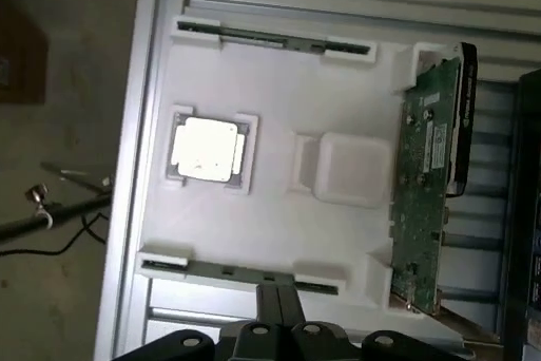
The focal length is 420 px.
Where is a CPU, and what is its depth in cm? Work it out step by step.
Pixel: (207, 148)
Edge pixels: (169, 146), (245, 155)
Apparent size = sqrt((245 - 169)^2 + (155 - 146)^2) = 77 px
Physical size: about 5.5 cm
Depth = focal length * physical size / apparent size = 420 * 5.5 / 77 = 30.0 cm
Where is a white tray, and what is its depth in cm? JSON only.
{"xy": [342, 94], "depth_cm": 30.4}
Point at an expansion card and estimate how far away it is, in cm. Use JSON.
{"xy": [428, 169], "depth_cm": 24.6}
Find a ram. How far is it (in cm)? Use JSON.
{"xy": [216, 270], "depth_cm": 28.9}
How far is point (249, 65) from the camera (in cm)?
30.7
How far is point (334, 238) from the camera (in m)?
0.30
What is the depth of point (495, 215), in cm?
30.7
